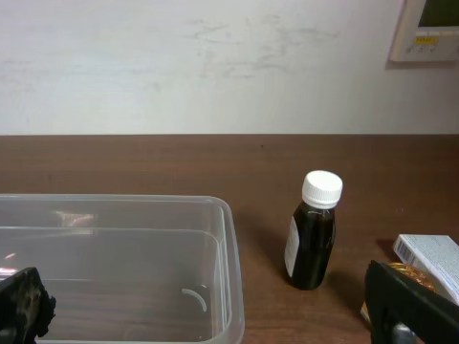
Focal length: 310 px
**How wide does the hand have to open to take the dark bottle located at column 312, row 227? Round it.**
4 cm.

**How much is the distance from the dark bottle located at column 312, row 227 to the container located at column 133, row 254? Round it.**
16 cm.

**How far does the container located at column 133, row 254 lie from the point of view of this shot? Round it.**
29 cm.

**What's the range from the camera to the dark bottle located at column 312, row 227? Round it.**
27 cm.

